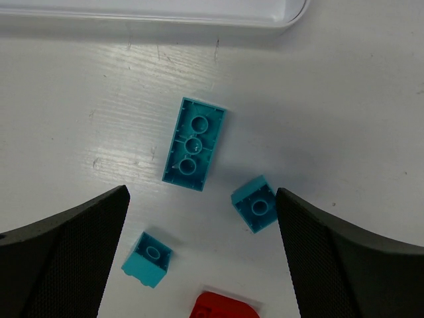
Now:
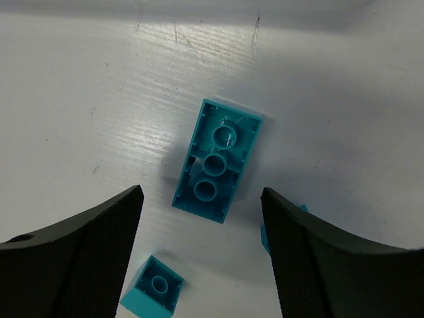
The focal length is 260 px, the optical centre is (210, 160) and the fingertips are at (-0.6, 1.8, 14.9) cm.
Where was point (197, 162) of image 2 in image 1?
[180, 145]
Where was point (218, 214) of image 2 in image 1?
[198, 184]
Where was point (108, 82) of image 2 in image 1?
[105, 89]
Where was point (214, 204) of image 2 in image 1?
[194, 176]
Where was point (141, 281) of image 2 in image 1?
[138, 248]
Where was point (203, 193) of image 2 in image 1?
[185, 168]
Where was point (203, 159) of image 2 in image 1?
[184, 142]
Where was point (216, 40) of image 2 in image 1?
[188, 56]
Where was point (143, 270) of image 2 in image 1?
[139, 241]
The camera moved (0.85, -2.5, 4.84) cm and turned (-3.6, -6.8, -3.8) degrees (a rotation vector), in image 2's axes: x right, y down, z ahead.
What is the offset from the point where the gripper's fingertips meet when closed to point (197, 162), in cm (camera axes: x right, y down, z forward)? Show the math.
Same point in image 1: (180, 145)
Lens distortion: small
Corrected for the turn = (180, 145) rotated by (3.6, 6.8, 3.8) degrees = (212, 128)
Parallax in y = 128 - 162 = -34 px
Pixels from centre = 128 - 160 = -32 px
Depth = (focal length * move down - pixels from centre * move ahead) / parallax = (260 * (-2.5) - (-32) * 4.84) / (-34) = (-650 - (-154.88)) / (-34) = -495.12 / (-34) = 14.6 cm
Right of the camera = (x - centre x) * depth / focal length = (197 - 210) * 14.6 / 260 = -0.7 cm
Down from the camera = (y - centre y) * depth / focal length = (162 - 160) * 14.6 / 260 = 0.1 cm
Offset = (right, down, depth) - fingertips = (-0.7, 0.1, 14.6) - (-0.6, 1.8, 14.9) = (-0.1, -1.7, -0.3) cm
If I closed now, would that point be between the fingertips? maybe
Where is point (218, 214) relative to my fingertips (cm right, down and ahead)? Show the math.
Same point in image 1: (198, 184)
Lens distortion: small
Corrected for the turn = (198, 184) rotated by (3.6, 6.8, 3.8) degrees = (228, 168)
Parallax in y = 168 - 214 = -46 px
Pixels from centre = 168 - 160 = 8 px
Depth = (focal length * move down - pixels from centre * move ahead) / parallax = (260 * (-2.5) - 8 * 4.84) / (-46) = (-650 - 38.72) / (-46) = -688.72 / (-46) = 15.0 cm
Right of the camera = (x - centre x) * depth / focal length = (218 - 210) * 15.0 / 260 = 0.5 cm
Down from the camera = (y - centre y) * depth / focal length = (214 - 160) * 15.0 / 260 = 3.1 cm
Offset = (right, down, depth) - fingertips = (0.5, 3.1, 15.0) - (-0.6, 1.8, 14.9) = (1.1, 1.3, 0.1) cm
If I closed now, would that point be between the fingertips? yes
